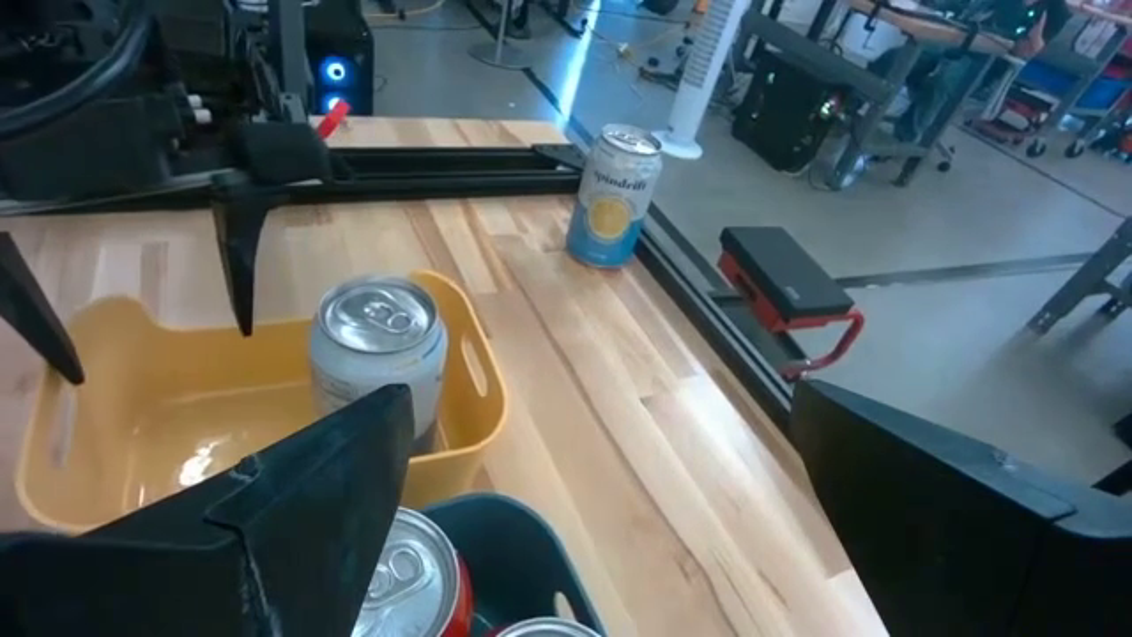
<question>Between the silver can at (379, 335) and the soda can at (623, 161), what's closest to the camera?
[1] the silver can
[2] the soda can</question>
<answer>[1] the silver can</answer>
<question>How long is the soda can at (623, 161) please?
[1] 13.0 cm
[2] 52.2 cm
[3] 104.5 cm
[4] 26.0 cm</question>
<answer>[1] 13.0 cm</answer>
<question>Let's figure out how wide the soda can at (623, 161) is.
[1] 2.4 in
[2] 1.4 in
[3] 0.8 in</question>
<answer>[1] 2.4 in</answer>
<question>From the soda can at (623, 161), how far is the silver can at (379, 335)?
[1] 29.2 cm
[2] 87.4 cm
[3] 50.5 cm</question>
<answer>[1] 29.2 cm</answer>
